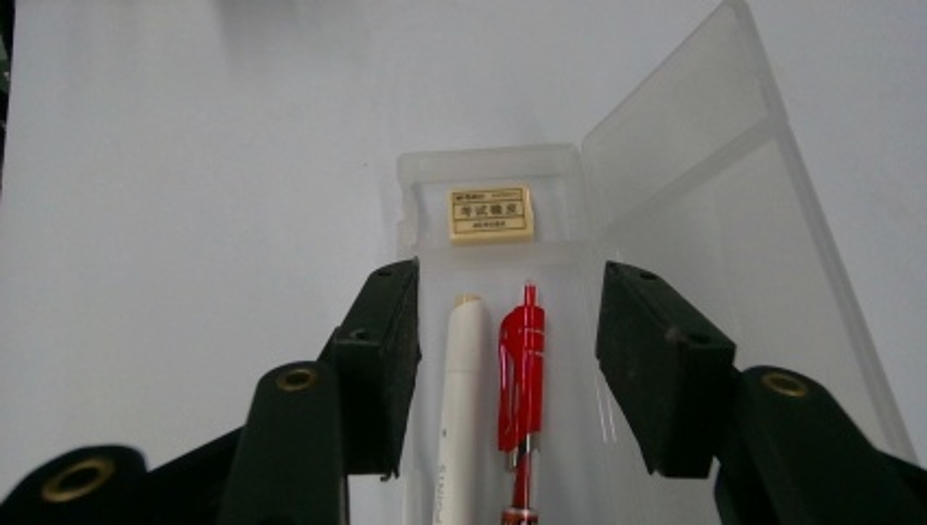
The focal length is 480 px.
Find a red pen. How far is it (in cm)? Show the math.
Position in the image: (523, 322)
Endpoints: (499, 403), (541, 403)
Apparent size = 541 - 499 = 42 px
Actual size ≈ 1.4 cm
Distance from the camera = focal length × actual size / apparent size = 480 × 1.4 / 42 = 16.0 cm
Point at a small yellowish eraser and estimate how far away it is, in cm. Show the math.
Position in the image: (490, 215)
Endpoints: (448, 217), (531, 213)
Apparent size = √((531 - 448)² + (217 - 213)²) = 83 px
Actual size ≈ 3.2 cm
Distance from the camera = focal length × actual size / apparent size = 480 × 3.2 / 83 = 18.5 cm
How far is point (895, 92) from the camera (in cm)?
21.4
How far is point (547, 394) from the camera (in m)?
0.171
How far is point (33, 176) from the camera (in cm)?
21.4
